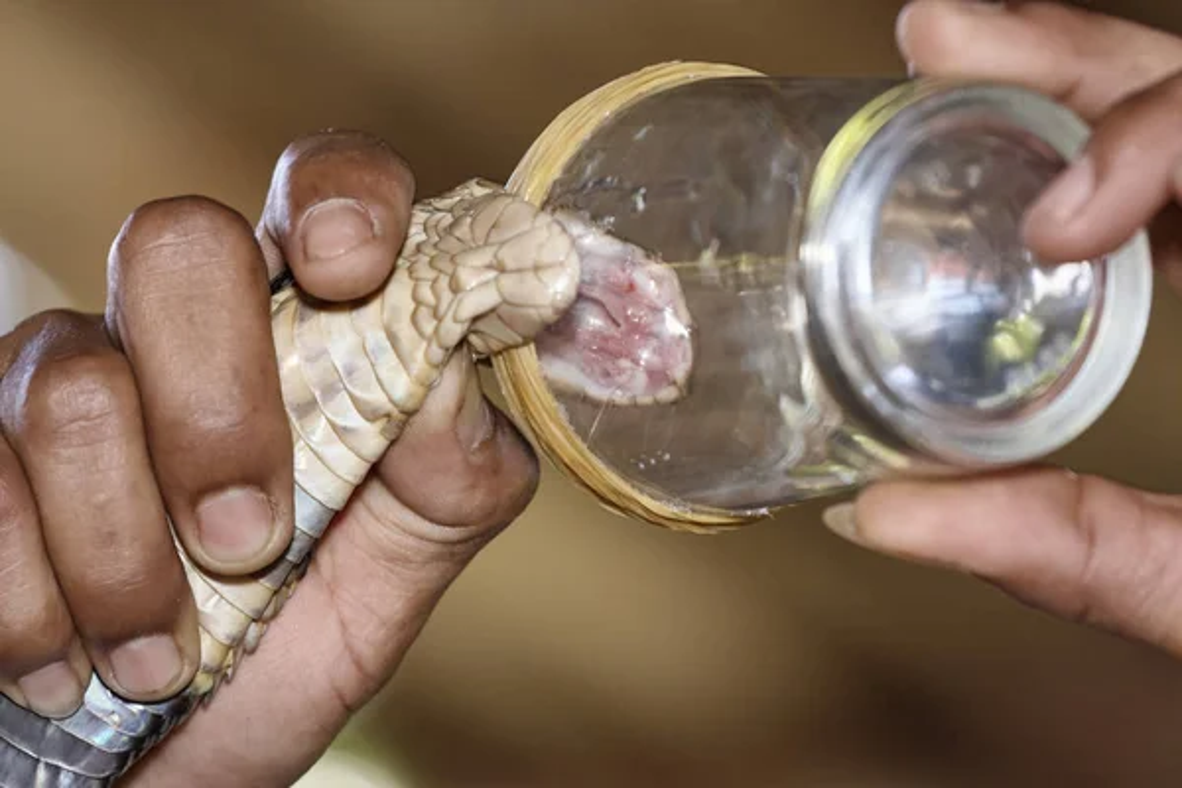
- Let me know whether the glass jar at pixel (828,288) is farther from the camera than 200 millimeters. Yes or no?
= yes
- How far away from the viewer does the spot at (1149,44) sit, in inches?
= 13.6
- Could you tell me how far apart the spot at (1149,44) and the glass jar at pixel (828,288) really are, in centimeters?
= 10.4
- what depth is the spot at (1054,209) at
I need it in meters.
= 0.278
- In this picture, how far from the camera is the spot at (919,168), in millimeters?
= 275
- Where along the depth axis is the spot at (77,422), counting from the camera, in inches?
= 13.1
